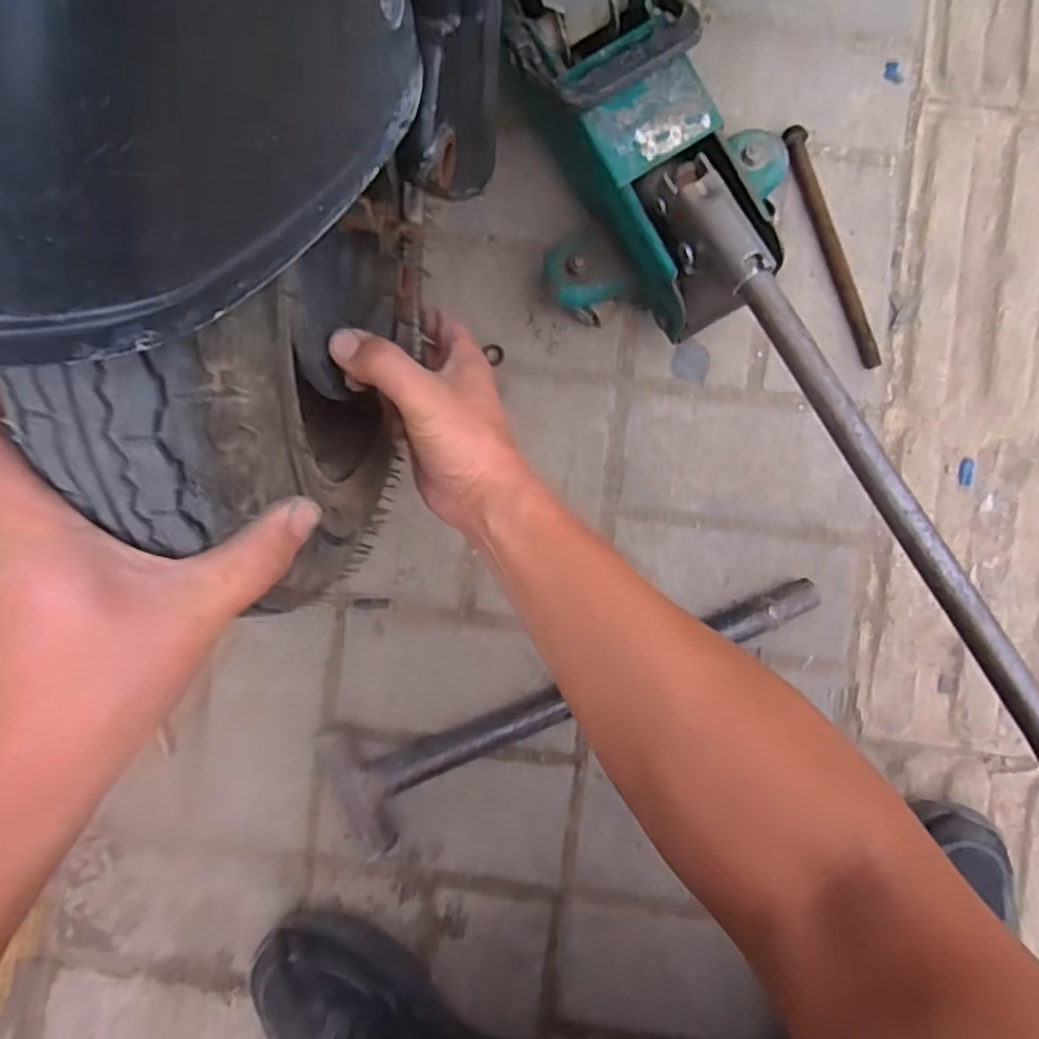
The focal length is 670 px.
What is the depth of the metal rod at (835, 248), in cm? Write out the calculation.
Edge pixels: (790, 126), (870, 369)
True size ≈ 19.8 cm
Apparent size = sqrt((870 - 790)^2 + (369 - 126)^2) = 256 px
Distance = focal length * true size / apparent size = 670 * 19.8 / 256 = 51.8 cm
